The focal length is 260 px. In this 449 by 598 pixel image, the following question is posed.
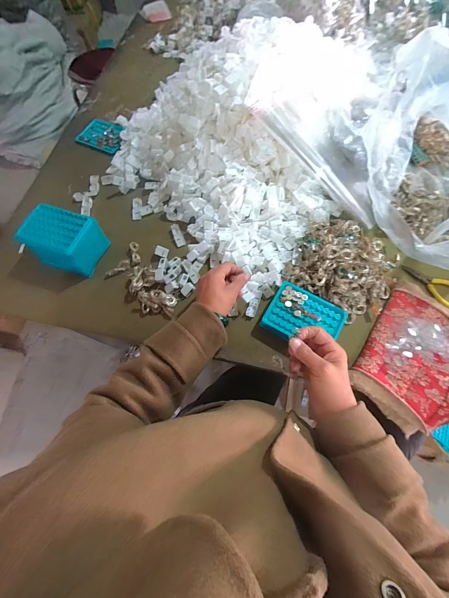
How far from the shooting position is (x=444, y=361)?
0.451 m

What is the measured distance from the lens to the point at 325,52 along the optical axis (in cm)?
63.2

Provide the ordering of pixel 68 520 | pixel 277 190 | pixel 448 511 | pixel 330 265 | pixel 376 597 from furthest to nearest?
1. pixel 448 511
2. pixel 277 190
3. pixel 330 265
4. pixel 68 520
5. pixel 376 597

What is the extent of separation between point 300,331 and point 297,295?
0.421ft

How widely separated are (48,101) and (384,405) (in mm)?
1998

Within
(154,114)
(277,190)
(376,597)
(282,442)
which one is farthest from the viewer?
(154,114)

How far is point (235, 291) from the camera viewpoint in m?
0.446

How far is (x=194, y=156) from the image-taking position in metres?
0.565

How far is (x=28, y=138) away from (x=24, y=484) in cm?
181.1

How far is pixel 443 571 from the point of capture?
262 millimetres

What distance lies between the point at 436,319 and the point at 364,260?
0.546 ft

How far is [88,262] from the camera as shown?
532 mm

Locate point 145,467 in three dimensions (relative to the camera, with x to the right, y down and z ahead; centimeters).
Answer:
(-6.2, 13.2, 20.4)

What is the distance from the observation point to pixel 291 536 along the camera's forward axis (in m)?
0.182

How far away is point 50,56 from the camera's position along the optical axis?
1.350 m

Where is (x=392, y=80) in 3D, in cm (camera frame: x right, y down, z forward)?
(27.9, -36.4, 43.0)

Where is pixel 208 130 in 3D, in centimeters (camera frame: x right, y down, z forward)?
(-3.5, -36.6, 56.1)

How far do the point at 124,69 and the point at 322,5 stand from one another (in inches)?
22.40

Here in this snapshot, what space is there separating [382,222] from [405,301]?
0.167 meters

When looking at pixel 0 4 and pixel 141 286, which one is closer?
pixel 141 286

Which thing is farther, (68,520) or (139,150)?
(139,150)

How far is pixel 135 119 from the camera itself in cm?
65.8

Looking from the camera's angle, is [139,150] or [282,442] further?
[139,150]
